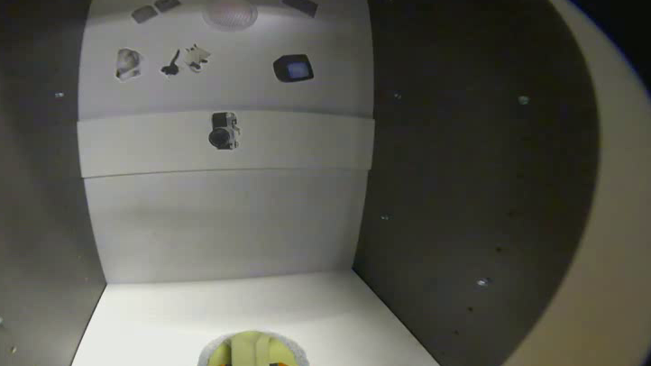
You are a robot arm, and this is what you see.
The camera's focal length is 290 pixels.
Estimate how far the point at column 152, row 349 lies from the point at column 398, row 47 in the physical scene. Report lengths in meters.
0.442 m.
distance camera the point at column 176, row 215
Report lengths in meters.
0.295 m.
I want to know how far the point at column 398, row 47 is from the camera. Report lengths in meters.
0.297 m.
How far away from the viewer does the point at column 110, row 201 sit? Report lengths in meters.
0.260 m.
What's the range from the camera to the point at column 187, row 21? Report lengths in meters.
0.262 m.
